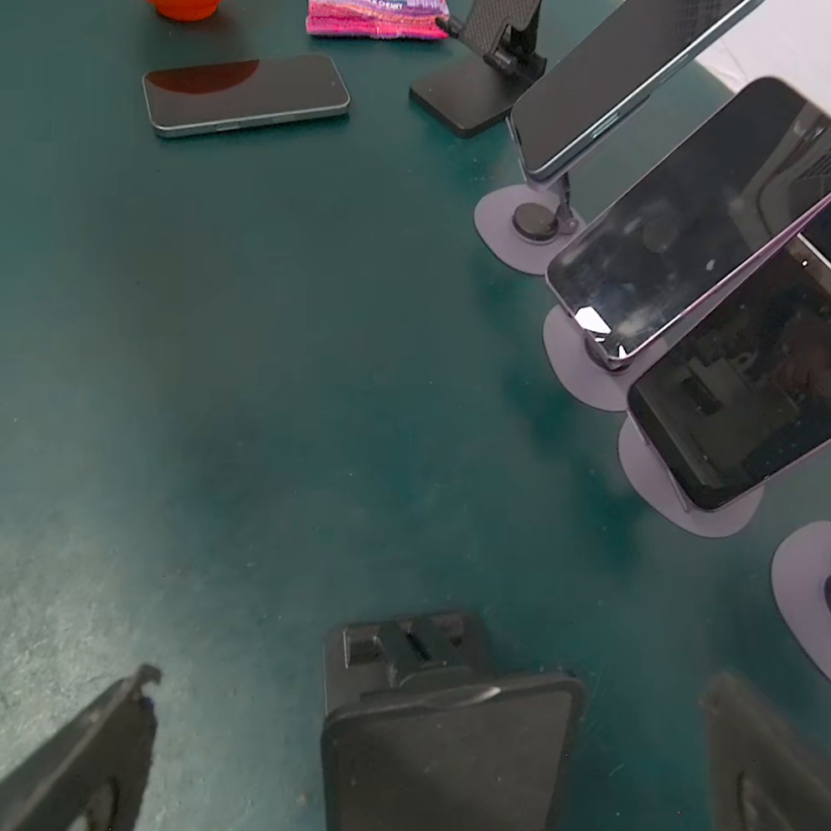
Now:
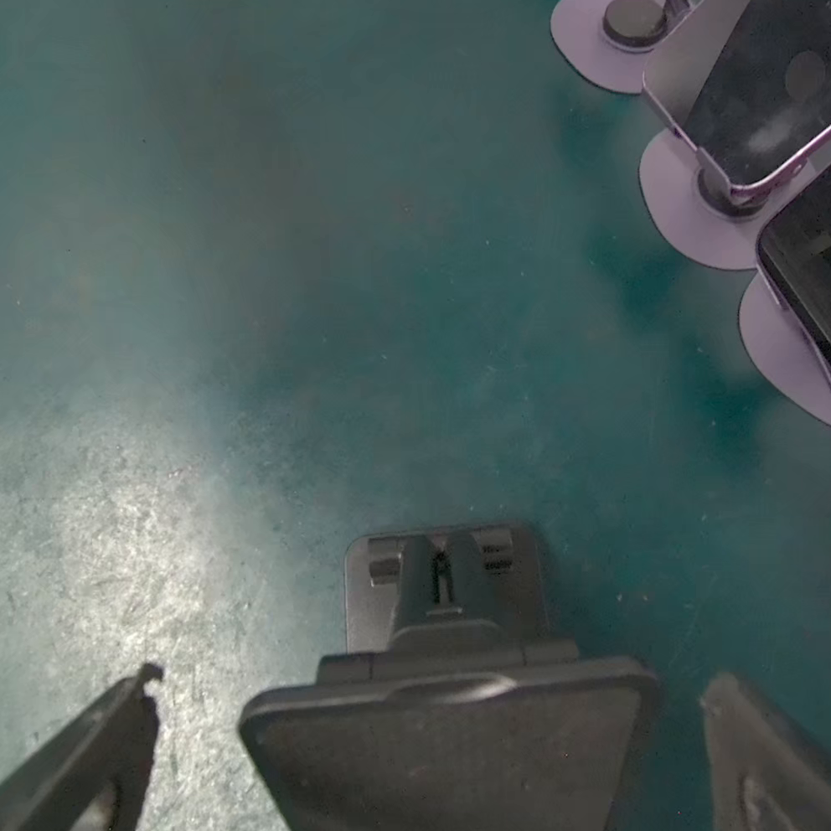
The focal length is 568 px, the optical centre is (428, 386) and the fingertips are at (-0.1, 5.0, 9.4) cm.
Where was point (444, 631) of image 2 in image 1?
[440, 673]
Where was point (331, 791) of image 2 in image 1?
[370, 788]
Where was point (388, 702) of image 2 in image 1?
[424, 706]
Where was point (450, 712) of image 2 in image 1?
[459, 713]
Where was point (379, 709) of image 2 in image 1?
[417, 712]
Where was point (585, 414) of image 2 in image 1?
[510, 521]
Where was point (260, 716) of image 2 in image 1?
[340, 721]
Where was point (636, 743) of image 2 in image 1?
[568, 741]
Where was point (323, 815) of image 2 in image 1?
[358, 819]
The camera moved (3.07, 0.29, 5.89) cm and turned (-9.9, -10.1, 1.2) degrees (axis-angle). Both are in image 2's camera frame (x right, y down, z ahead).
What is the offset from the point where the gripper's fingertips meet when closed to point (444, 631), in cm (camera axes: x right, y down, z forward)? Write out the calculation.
Match in image 1: (440, 673)
Lens distortion: small
Corrected for the turn = (440, 673) rotated by (9.9, 10.1, -1.2) degrees = (542, 561)
Shift in x = 542 - 444 = 98 px
Pixels from centre = 542 - 428 = 114 px
Depth = (focal length * move right - pixels from centre * move ahead) / shift = (568 * 3.07 - 114 * 5.89) / 98 = (1743.76 - 671.46) / 98 = 1072.3 / 98 = 10.9 cm
Right of the camera ≈ 0.3 cm
Down from the camera ≈ 4.4 cm
From the fingertips = (right, down, depth) - fingertips = (0.3, 4.4, 10.9) - (-0.1, 5.0, 9.4) = (0.4, -0.6, 1.5) cm
Would closing now pinch that exact spot? no
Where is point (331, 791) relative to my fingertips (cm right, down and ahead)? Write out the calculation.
Match in image 1: (370, 788)
Lens distortion: small
Corrected for the turn = (370, 788) rotated by (9.9, 10.1, -1.2) degrees = (478, 655)
Shift in x = 478 - 331 = 147 px
Pixels from centre = 478 - 428 = 50 px
Depth = (focal length * move right - pixels from centre * move ahead) / shift = (568 * 3.07 - 50 * 5.89) / 147 = (1743.76 - 294.5) / 147 = 1449.26 / 147 = 9.9 cm
Right of the camera ≈ -1.7 cm
Down from the camera ≈ 6.6 cm
From the fingertips = (right, down, depth) - fingertips = (-1.7, 6.6, 9.9) - (-0.1, 5.0, 9.4) = (-1.6, 1.6, 0.5) cm
Would closing now pinch that exact spot? maybe
